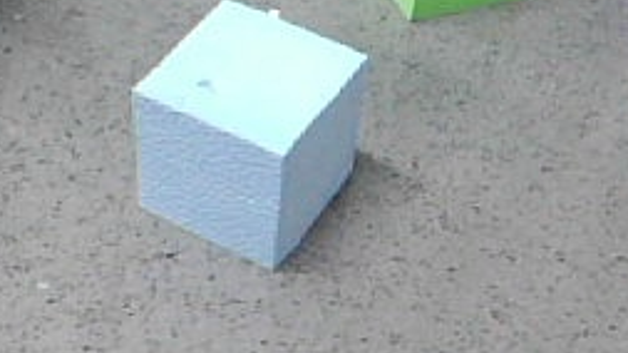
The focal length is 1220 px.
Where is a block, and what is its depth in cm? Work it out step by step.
Pixel: (246, 113)
Edges: (197, 233), (289, 24)
Span in pixels = sqrt((289 - 197)**2 + (233 - 24)**2) = 228 px
Actual span ~ 8.2 cm
Distance from the camera = focal length * actual span / span in pixels = 1220 * 8.2 / 228 = 43.9 cm
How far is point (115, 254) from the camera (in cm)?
44.4
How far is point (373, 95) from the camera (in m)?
0.510
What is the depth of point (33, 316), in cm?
42.3
